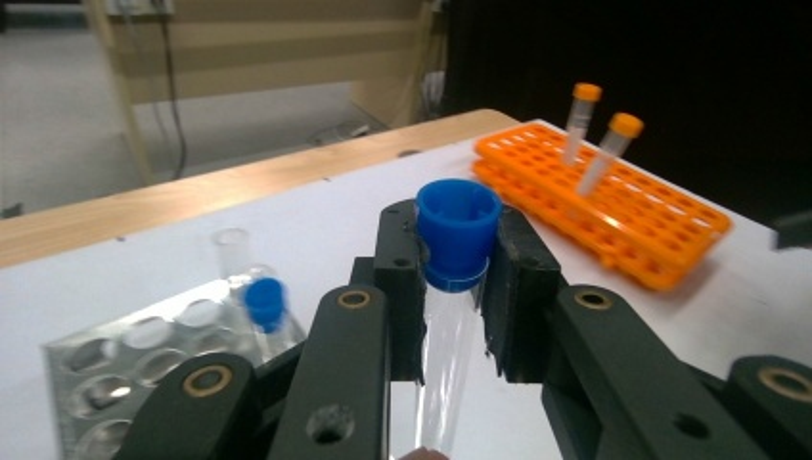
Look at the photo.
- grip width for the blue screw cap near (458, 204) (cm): 1.7
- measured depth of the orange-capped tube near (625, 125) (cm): 34.1
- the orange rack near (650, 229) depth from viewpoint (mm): 367
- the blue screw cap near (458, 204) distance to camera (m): 0.107
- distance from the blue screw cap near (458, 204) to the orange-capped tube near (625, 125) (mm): 299
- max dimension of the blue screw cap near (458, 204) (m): 0.027
